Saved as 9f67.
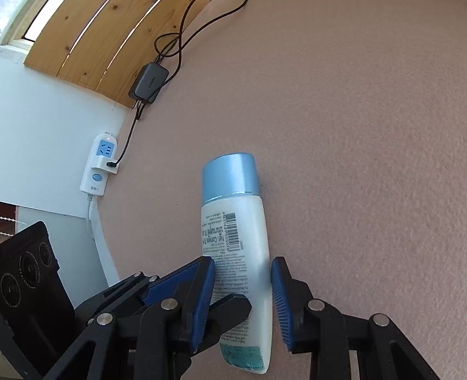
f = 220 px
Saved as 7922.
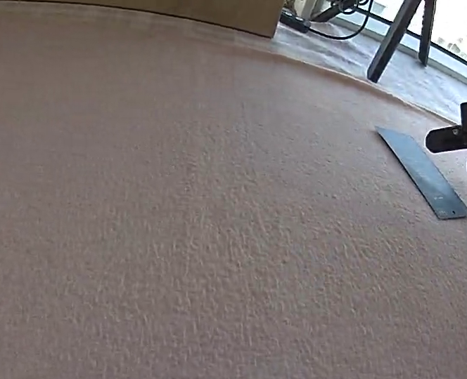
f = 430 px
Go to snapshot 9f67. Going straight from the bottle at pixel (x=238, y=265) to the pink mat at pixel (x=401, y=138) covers 14.0 centimeters.
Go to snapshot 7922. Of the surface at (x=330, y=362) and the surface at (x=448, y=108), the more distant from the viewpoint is the surface at (x=448, y=108).
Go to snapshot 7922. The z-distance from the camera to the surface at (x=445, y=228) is 33.4 centimeters.
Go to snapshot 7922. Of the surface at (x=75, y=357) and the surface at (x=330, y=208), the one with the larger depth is the surface at (x=330, y=208).
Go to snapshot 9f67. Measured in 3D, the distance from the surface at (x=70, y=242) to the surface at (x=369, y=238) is 60.8 centimeters.
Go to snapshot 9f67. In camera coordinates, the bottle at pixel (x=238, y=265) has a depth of 12.4 centimeters.
